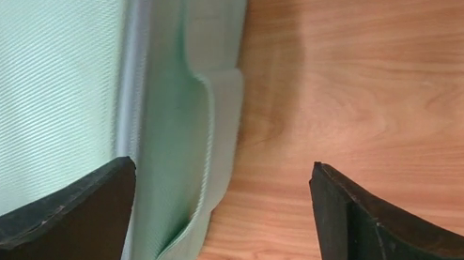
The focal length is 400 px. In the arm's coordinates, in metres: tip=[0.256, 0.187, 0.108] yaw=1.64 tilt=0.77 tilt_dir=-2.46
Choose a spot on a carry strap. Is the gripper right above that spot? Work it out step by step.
Carry strap: at (223, 82)
Spot straight below the gripper: (307, 113)
Error right in the picture ≈ -0.025 m
Error up in the picture ≈ 0.024 m
Picture right, in the arm's axes = (cos(yaw), sin(yaw)) = (cos(1.64), sin(1.64)) = (-0.069, 0.998)
Picture up, in the arm's axes = (-sin(yaw), cos(yaw)) = (-0.998, -0.069)
Move = error right × picture right + error up × picture up = -0.025 × (-0.069, 0.998) + 0.024 × (-0.998, -0.069) = (-0.022, -0.027) m
Target = tip + move = (0.256, 0.187) + (-0.022, -0.027) = (0.234, 0.160) m
Length of the move = √((-0.022)² + (-0.027)²) = 0.035 m
Lined up (within 0.02 m)? 0.035 ≥ 0.02, so no
